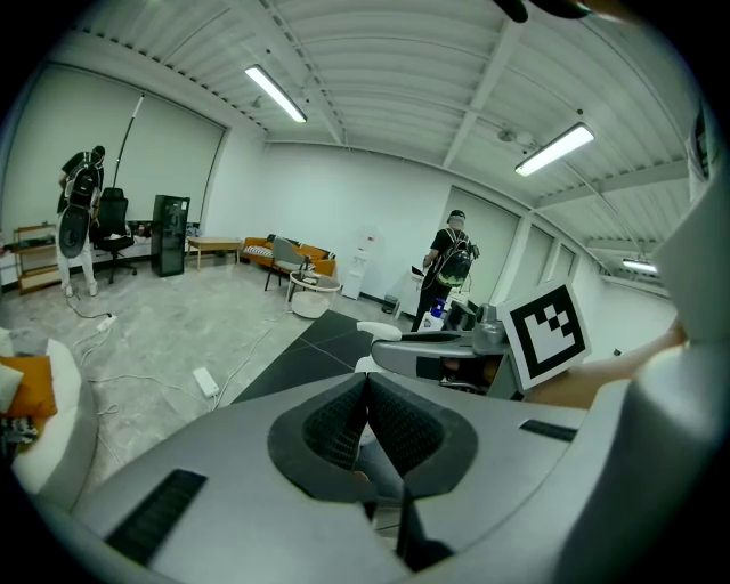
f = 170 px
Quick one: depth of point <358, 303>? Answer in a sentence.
Measured from the camera, point <358, 303> is 308 cm away.
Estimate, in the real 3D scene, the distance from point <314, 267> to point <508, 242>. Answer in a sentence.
The segment joining point <314, 267> and point <508, 242> has a length of 384 cm.
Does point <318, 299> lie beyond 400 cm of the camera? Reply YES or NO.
NO
